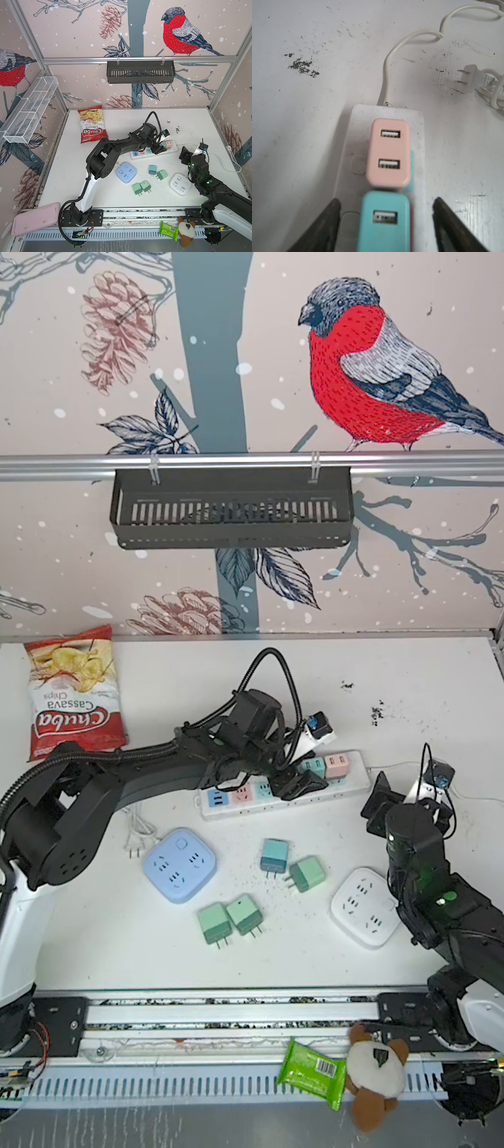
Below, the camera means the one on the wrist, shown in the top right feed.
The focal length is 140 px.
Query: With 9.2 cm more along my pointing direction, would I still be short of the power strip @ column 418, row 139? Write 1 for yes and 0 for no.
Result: 0
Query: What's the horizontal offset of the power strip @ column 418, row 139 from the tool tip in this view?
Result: 3.2 cm right
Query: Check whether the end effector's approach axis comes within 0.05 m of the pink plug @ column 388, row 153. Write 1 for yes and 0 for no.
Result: 1
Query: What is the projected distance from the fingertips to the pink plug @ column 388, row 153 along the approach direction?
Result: 0.7 cm
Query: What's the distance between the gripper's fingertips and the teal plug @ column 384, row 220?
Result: 2.2 cm
